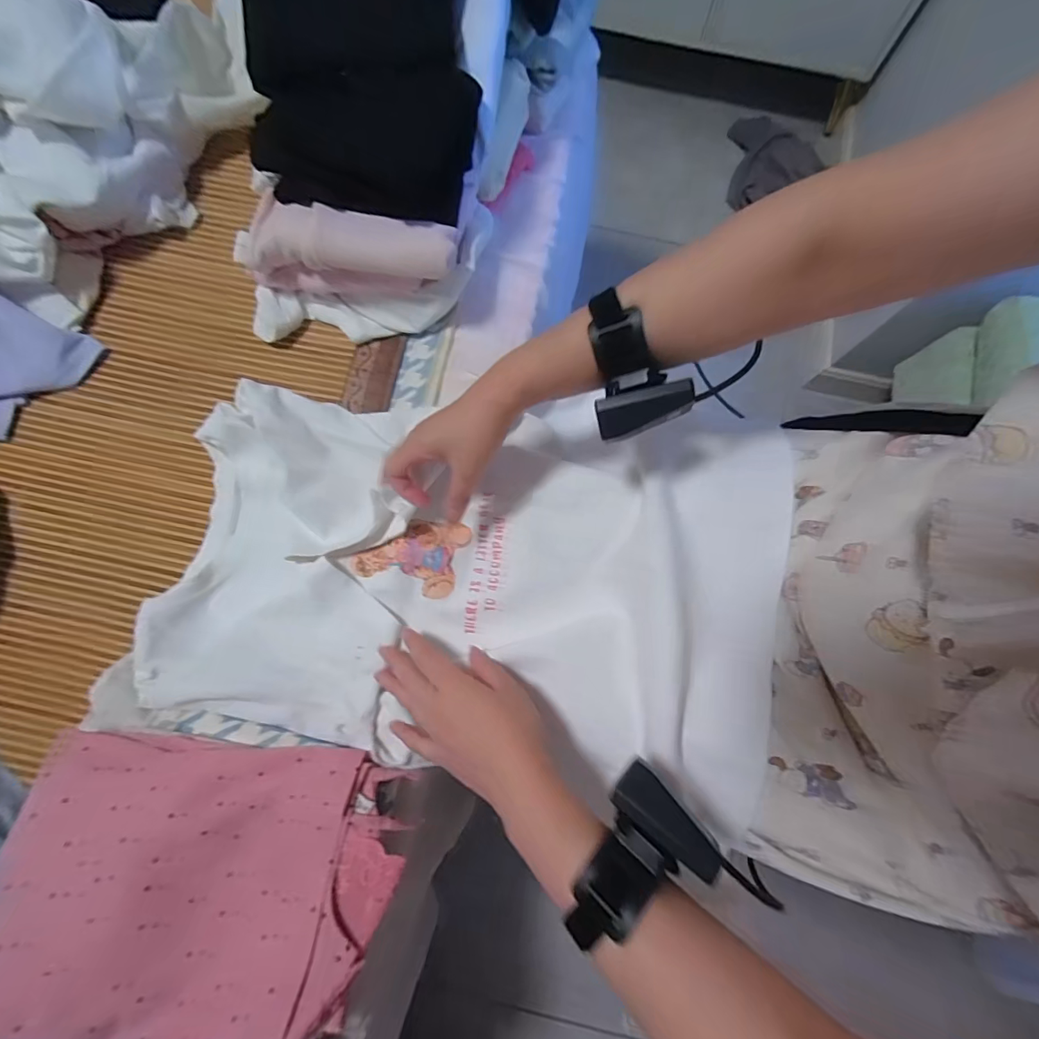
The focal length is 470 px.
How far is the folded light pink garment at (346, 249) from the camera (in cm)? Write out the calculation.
Endpoints: (239, 233), (446, 275)
True size ≈ 21.6 cm
Size in pixels = √((446 - 239)² + (275 - 233)²) = 211 px
Distance from the camera = focal length × true size / size in pixels = 470 × 21.6 / 211 = 48.1 cm
